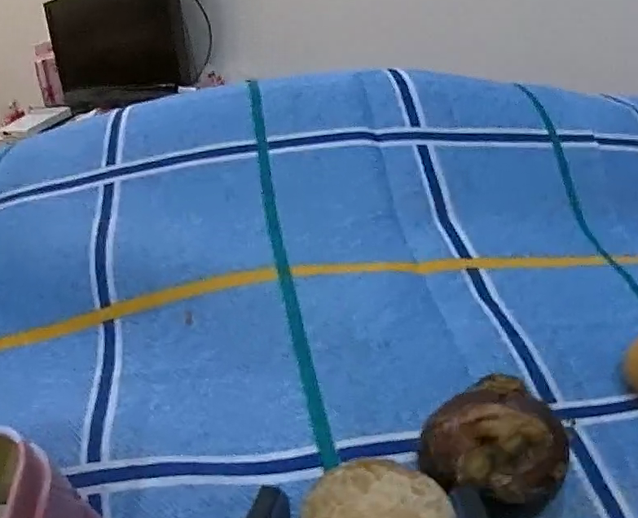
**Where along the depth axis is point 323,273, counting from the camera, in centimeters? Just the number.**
20

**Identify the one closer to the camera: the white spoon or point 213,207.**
Not in this picture.

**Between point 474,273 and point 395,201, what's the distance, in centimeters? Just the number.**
5

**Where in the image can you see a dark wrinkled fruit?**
496,450

